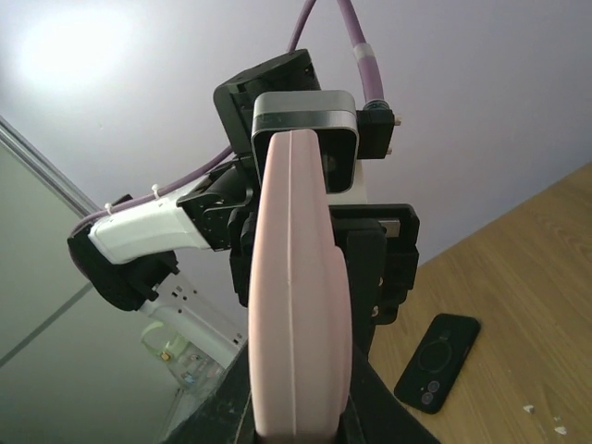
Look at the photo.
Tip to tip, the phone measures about 15.0 cm.
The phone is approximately 7.0 cm in width.
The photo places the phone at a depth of 48.7 cm.
